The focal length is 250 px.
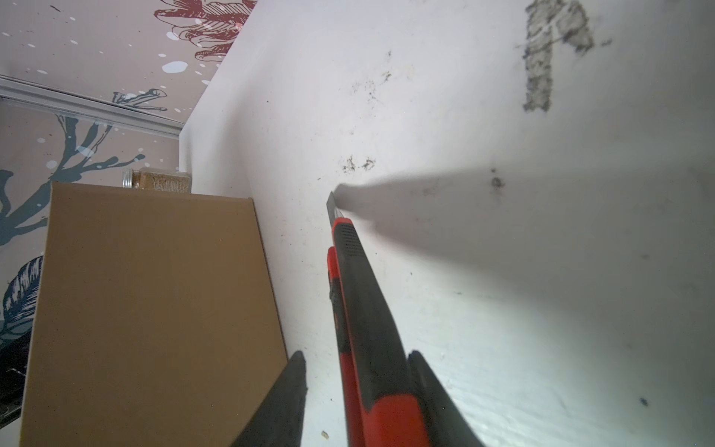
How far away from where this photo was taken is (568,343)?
97mm

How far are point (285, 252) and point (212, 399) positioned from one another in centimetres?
12.4

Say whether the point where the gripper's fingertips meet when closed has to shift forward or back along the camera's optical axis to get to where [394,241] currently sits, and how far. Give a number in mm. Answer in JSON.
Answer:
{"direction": "forward", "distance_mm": 63}

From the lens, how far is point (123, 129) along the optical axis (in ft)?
2.201

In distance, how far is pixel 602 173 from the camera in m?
0.091

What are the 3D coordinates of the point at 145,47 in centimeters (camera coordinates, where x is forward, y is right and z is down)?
(46.0, -38.8, -29.7)

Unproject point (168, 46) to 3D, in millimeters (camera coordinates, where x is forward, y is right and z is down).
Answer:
(459, -346, -299)

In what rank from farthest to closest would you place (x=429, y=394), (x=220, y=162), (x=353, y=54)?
(x=220, y=162) > (x=353, y=54) > (x=429, y=394)

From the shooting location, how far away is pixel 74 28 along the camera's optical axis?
42.0 centimetres

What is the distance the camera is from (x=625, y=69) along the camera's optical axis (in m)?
0.087

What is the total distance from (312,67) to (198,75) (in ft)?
1.492

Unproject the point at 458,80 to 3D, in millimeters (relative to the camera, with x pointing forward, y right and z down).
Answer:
(131, 53, -68)

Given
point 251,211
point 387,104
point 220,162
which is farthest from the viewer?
point 220,162

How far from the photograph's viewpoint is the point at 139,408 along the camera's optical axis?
6.76 inches

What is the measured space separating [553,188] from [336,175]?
13.9 centimetres

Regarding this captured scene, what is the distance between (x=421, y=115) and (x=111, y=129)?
0.863m

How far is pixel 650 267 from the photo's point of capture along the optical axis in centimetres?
8.2

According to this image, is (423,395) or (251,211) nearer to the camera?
(423,395)

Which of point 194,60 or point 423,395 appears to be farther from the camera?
point 194,60

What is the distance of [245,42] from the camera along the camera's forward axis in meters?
0.353

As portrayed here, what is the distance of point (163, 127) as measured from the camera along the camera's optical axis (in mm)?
712

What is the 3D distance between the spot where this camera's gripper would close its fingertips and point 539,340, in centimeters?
7.7

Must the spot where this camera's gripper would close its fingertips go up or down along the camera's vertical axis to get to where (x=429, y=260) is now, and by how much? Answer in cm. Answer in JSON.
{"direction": "up", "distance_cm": 2.9}

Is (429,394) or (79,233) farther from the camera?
(79,233)

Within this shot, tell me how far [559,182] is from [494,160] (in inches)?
1.06

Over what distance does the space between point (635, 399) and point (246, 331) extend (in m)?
0.253

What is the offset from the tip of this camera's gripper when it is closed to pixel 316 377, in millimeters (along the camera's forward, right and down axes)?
(118, -33, 74)
